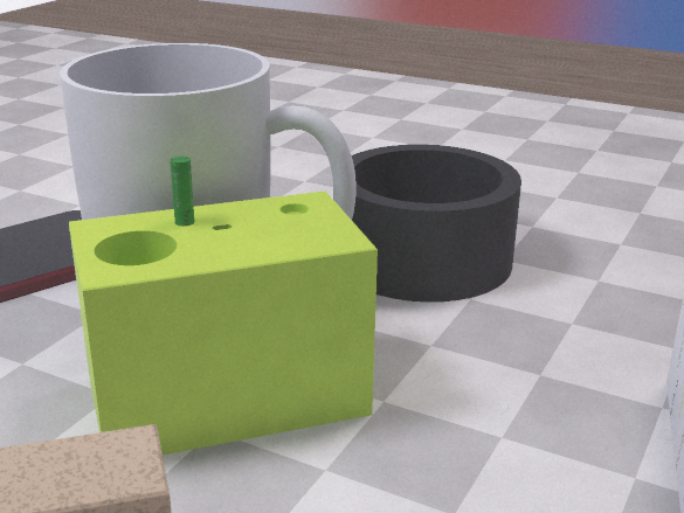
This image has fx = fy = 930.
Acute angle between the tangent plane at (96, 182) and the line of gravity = 2°
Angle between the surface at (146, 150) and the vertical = 1°
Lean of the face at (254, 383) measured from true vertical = 0°
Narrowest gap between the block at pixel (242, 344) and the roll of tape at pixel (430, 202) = 2.0 inches
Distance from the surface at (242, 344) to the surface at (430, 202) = 8.5 inches
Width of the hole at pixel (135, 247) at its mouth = 1.2 inches
